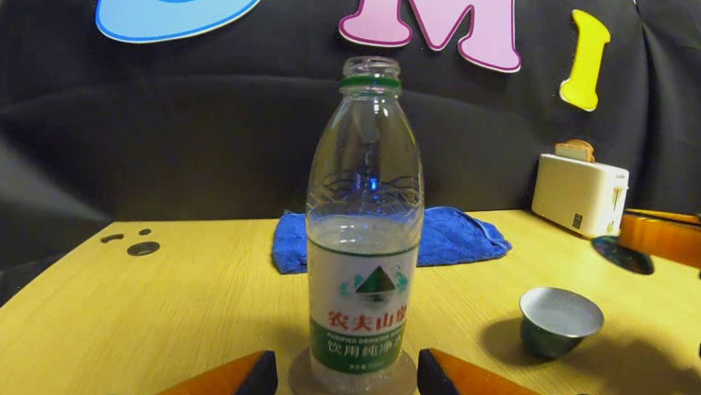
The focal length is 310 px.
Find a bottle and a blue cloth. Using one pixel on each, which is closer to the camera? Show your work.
Bottle: pixel (366, 171), depth ~ 13.1 cm
Blue cloth: pixel (459, 241), depth ~ 42.7 cm
Compare the depths: 13.1 < 42.7
Answer: bottle
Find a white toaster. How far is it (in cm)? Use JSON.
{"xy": [581, 188], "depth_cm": 49.4}
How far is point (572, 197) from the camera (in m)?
0.521
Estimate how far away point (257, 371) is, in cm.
12.1
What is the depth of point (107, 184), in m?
0.411
